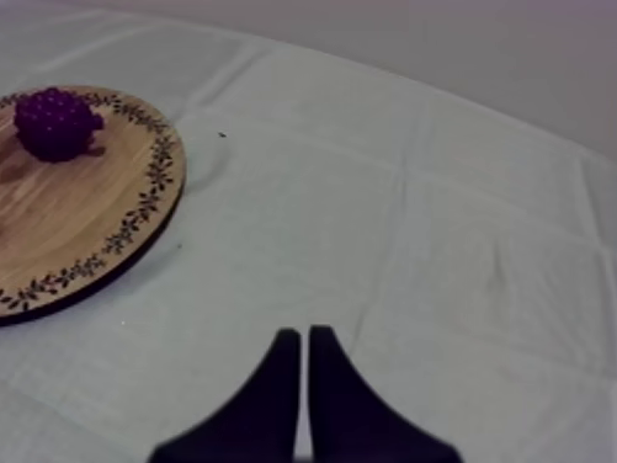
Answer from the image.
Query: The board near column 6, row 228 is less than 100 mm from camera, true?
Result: no
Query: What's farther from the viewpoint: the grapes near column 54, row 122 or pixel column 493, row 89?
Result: pixel column 493, row 89
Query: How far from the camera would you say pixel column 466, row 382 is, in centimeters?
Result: about 29.9 cm
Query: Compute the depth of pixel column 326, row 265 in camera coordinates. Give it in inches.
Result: about 13.6 in
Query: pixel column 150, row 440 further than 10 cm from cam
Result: yes
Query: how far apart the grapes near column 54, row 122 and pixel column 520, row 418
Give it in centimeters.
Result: about 41.2 cm
